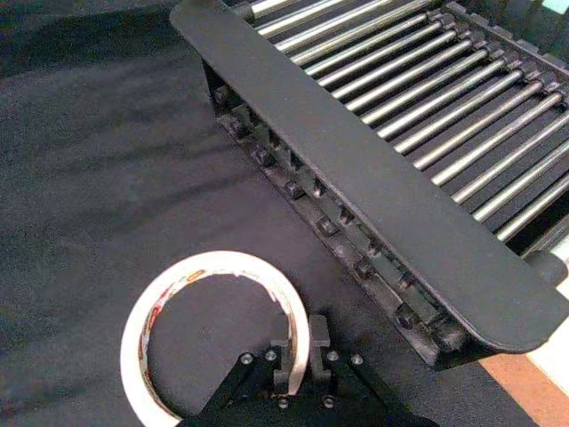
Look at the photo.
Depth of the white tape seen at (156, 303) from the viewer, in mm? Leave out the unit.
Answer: 184
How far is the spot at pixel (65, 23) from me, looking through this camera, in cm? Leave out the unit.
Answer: 33.5
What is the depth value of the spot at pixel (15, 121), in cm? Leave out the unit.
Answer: 26.7
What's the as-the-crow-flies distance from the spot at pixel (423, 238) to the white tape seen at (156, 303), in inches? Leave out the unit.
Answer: 5.5
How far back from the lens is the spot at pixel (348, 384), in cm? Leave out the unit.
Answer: 14.2
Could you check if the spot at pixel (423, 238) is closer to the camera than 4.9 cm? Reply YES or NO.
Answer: NO
